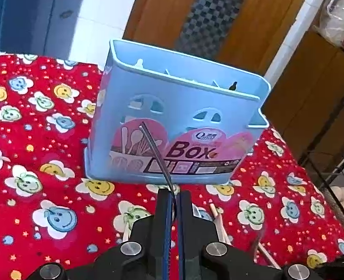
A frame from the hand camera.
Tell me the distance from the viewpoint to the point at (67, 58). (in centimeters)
It's about 146.0 centimeters away.
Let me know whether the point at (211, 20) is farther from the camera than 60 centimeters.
yes
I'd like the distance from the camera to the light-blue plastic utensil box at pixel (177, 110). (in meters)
Looks like 0.229 meters.
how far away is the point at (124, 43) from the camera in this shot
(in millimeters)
Close to 235 millimeters.
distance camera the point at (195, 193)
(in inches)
The camera is 11.6 inches from the point at (195, 193).
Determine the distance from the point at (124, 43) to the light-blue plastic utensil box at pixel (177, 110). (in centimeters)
About 8.3 centimeters apart.
